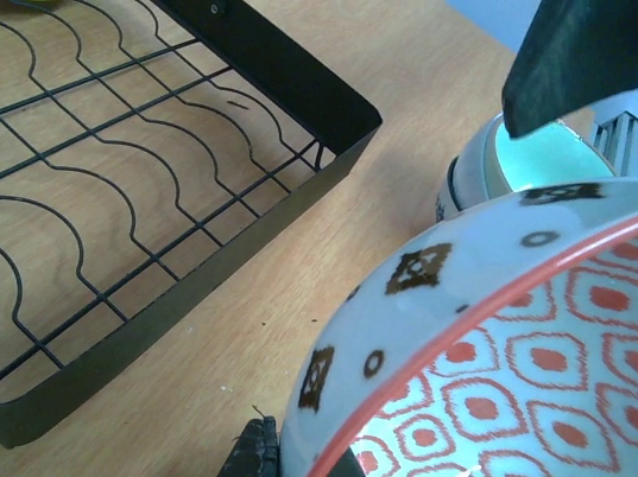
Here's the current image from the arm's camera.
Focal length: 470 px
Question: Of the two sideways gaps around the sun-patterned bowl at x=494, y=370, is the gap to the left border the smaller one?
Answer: no

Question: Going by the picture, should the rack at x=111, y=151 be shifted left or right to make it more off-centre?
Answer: left

